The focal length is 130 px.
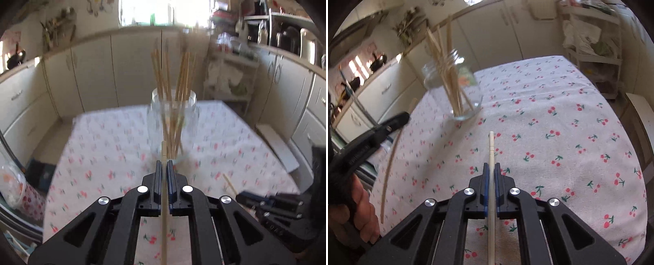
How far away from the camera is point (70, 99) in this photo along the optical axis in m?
0.93

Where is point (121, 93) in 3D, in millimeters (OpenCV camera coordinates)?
(-336, -324, 974)

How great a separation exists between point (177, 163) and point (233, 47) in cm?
85.3

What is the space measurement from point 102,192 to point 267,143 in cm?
77.4

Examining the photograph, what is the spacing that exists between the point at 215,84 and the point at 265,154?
0.64 m

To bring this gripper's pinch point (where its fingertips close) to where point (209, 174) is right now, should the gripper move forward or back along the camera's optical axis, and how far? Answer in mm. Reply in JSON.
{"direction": "forward", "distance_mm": 75}

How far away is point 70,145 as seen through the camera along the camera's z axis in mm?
250

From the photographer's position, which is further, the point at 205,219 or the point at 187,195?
the point at 187,195

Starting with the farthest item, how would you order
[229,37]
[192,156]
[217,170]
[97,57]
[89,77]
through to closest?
[89,77]
[97,57]
[229,37]
[192,156]
[217,170]

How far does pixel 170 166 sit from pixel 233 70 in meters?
0.84

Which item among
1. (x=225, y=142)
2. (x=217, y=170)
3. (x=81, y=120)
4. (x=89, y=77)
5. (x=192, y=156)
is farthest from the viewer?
(x=89, y=77)

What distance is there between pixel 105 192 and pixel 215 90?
0.83 meters

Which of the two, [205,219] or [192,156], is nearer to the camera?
[205,219]

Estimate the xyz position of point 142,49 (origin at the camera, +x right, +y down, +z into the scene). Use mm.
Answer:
(-143, -601, 762)

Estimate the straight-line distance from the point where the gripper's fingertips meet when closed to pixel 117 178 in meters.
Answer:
0.11

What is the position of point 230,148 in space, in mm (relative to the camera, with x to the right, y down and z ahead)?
(156, 36, 256)

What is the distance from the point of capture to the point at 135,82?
36.33 inches

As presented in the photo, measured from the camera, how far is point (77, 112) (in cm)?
103.4

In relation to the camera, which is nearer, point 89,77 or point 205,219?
point 205,219

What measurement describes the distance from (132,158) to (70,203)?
15.0 cm

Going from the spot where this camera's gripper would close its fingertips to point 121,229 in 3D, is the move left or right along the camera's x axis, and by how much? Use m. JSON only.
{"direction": "left", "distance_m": 0.018}

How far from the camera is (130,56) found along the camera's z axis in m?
0.79

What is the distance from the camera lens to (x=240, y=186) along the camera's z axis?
0.18m

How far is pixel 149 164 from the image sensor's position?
22.6 cm

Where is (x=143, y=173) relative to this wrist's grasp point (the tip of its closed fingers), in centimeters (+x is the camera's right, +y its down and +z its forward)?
(-3.2, 3.6, 8.1)

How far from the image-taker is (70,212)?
0.426 feet

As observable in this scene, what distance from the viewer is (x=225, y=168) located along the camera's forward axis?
21.6cm
